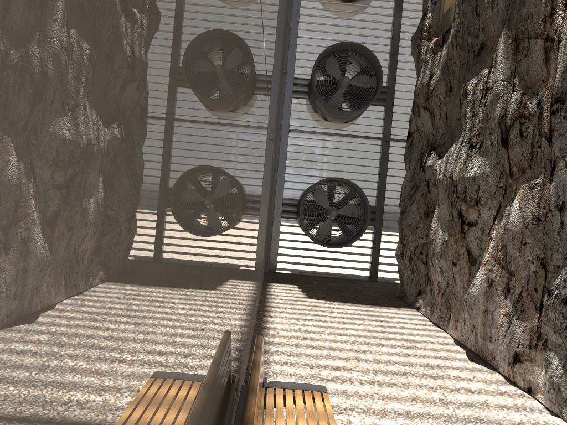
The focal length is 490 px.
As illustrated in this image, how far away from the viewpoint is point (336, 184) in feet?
37.3

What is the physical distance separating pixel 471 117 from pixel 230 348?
19.9 ft

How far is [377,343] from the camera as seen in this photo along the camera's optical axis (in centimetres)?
640

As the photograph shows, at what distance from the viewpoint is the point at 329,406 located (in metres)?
3.09

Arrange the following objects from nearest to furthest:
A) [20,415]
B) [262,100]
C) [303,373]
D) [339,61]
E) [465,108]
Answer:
1. [20,415]
2. [262,100]
3. [303,373]
4. [465,108]
5. [339,61]

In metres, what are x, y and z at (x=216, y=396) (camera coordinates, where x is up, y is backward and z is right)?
(-0.62, -1.67, -0.23)

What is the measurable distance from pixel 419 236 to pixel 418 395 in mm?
4925

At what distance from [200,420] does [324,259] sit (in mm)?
11121

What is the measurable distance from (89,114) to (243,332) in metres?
3.10

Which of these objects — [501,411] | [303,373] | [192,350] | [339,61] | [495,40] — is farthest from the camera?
[339,61]

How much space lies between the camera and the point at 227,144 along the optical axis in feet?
4.35

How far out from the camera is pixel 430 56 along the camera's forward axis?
9.36 m

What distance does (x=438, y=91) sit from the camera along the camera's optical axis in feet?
28.4

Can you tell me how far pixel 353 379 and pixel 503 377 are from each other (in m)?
1.82

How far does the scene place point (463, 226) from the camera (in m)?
6.89

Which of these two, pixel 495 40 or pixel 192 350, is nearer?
pixel 192 350

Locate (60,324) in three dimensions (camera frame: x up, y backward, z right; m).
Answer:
(-0.08, -0.35, -0.16)

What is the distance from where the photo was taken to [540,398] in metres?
4.75

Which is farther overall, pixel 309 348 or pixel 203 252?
pixel 309 348

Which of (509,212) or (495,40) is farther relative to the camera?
(495,40)

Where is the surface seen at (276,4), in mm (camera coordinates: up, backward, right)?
(1581, -3725, -57)

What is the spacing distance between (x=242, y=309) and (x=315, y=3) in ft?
37.0

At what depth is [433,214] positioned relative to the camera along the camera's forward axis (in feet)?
29.0
